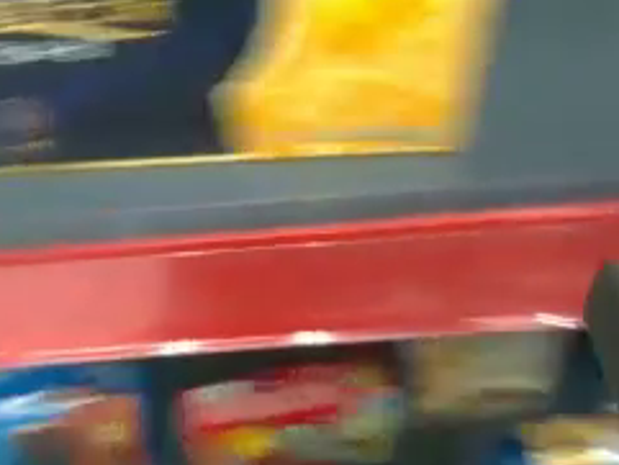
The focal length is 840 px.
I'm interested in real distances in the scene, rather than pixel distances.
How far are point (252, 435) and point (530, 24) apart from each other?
0.332 m

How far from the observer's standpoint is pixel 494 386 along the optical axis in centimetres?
62.2

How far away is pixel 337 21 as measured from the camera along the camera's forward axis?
9.95 inches

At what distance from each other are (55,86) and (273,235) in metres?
0.083

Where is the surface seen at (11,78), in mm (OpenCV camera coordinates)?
(-92, -48, 257)

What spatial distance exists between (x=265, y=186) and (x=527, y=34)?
0.418ft

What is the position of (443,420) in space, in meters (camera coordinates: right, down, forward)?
(0.096, 0.137, 0.619)

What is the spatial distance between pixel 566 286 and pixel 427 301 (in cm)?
4.5

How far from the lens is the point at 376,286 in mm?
283

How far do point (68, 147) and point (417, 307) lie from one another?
0.128m

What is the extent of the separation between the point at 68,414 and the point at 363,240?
331mm

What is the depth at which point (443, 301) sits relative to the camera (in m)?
0.289

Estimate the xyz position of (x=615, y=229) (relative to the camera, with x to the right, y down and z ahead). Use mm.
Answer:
(96, 0, 285)

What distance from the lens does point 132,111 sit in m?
0.269

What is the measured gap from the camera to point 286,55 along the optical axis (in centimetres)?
25.9

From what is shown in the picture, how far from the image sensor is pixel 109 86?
262mm

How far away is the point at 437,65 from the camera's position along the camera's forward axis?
267 mm

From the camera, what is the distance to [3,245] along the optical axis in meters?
0.267
